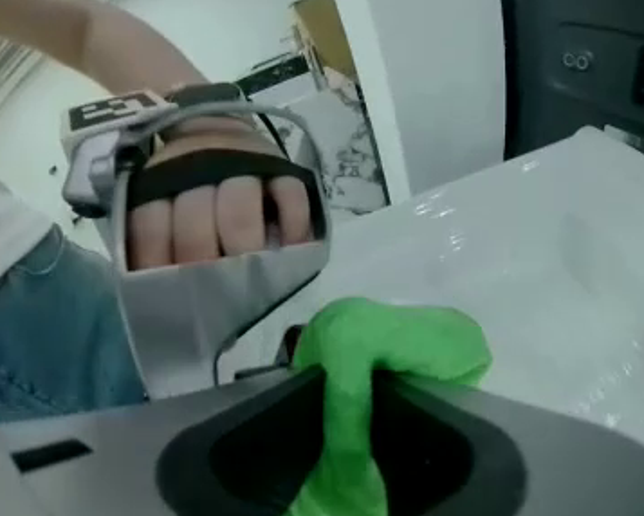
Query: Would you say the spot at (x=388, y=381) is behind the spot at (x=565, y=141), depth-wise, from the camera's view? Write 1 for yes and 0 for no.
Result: 0
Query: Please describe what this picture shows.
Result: The picture shows a bright green cloth held between dark gripper jaws in front of a glossy white surface, while a person wearing blue jeans has a hand in a grey hand-held device.
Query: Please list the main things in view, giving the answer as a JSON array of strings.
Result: ["green cloth", "gripper jaws", "human hand", "grey hand-held device with a black strap", "blue jeans", "glossy white surface", "dark panel"]
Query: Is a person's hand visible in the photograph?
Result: Yes, a person's hand is visible in the photograph.
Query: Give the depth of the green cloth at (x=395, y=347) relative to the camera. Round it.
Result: 0.10 meters.
